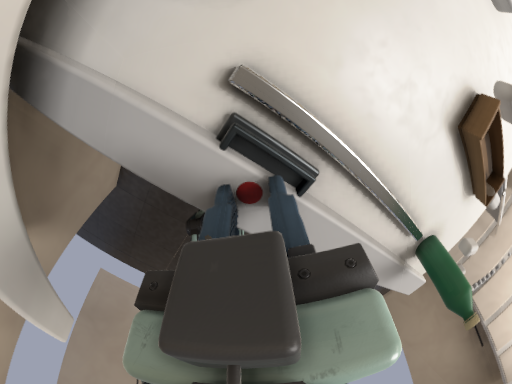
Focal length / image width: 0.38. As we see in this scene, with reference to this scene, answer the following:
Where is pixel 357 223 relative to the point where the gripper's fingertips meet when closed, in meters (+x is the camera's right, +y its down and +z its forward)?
(0.123, 0.035, 0.051)

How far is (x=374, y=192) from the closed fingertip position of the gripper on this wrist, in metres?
0.118

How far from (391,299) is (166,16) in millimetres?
3553

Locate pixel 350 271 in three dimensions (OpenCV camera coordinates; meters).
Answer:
(0.033, 0.028, 0.060)

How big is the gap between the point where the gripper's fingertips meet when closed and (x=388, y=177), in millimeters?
146

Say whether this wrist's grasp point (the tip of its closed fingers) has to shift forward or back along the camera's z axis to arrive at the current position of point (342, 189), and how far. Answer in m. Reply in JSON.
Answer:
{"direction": "forward", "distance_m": 0.024}

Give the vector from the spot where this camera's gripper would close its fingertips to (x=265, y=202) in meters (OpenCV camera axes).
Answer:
(0.011, 0.007, 0.005)

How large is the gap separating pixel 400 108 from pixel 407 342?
3301 mm

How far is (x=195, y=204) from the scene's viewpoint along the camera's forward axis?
0.530 feet

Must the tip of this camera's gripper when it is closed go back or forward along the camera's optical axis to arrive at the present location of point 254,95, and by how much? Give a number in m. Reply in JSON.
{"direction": "back", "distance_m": 0.038}

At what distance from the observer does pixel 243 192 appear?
156 millimetres

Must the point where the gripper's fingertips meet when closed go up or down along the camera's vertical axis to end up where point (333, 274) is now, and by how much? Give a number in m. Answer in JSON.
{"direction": "down", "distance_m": 0.027}

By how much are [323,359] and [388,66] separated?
0.196 meters

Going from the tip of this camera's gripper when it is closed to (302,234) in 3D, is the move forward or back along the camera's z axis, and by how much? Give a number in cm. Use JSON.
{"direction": "back", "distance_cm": 6.5}

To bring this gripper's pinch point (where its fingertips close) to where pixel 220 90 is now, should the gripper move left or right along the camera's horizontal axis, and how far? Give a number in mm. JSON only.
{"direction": "left", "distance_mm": 23}

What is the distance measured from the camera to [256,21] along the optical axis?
10.3cm

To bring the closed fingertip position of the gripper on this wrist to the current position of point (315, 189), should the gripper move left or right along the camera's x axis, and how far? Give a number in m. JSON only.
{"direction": "right", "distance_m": 0.060}

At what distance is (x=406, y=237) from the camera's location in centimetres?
23.5

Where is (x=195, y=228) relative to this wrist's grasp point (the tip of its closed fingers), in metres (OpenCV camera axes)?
(-0.259, 0.156, 0.656)

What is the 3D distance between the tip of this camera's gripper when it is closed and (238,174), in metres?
0.021
